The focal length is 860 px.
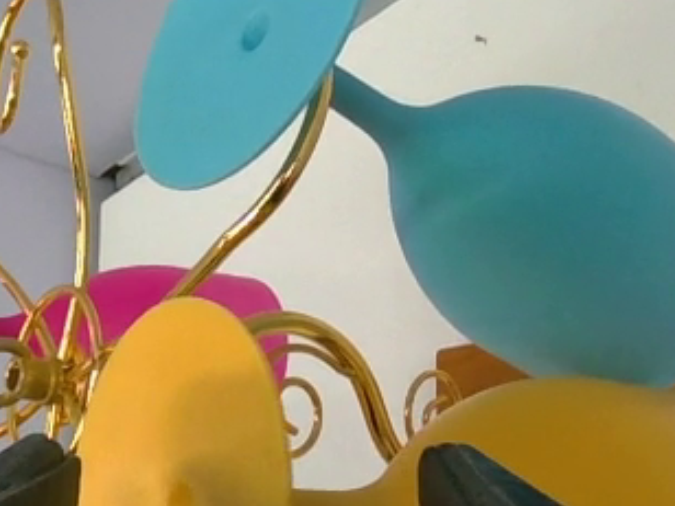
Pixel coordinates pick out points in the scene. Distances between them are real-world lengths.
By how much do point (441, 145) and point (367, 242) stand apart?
41.1cm

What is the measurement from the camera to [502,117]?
22.6 cm

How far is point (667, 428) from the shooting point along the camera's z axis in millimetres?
220

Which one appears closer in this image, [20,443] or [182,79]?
[20,443]

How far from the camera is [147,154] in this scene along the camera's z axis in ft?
0.63

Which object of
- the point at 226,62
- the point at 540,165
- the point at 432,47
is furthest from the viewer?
the point at 432,47

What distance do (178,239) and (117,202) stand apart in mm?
152

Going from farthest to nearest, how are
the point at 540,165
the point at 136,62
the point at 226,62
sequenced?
the point at 136,62 → the point at 540,165 → the point at 226,62

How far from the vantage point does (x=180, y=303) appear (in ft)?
0.51

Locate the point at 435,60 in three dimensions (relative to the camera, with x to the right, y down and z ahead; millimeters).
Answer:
(65, -131, 618)

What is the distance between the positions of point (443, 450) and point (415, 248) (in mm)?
101

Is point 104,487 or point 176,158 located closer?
point 104,487

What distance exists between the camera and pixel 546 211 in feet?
0.73

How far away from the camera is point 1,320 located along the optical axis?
33.5 cm

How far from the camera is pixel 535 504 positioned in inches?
4.25

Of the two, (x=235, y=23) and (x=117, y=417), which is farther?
(x=235, y=23)

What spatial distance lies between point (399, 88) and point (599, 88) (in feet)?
0.54

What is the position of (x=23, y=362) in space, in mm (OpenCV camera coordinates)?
(-89, 31, 234)

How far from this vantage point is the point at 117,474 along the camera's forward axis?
15.6 cm

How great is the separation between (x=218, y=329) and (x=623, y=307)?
0.13 meters

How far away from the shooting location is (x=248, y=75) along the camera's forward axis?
0.17 metres

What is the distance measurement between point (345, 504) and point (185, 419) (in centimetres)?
5.0

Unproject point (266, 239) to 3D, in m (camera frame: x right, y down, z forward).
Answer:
(-0.061, -0.010, 0.722)
